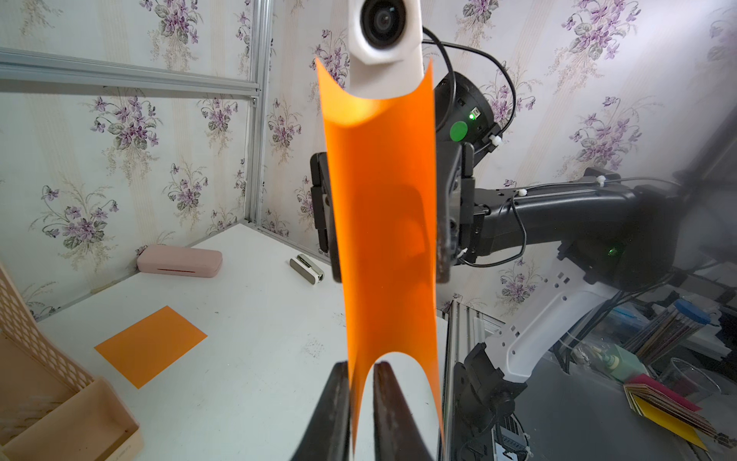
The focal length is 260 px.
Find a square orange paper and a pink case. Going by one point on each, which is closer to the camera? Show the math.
Square orange paper: pixel (157, 340), depth ≈ 47.3 cm
Pink case: pixel (167, 260), depth ≈ 60.2 cm
Compare the depths: 47.3 < 60.2
Closer: square orange paper
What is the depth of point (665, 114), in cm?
50.9
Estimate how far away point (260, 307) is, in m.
0.594
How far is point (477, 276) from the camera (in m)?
0.752
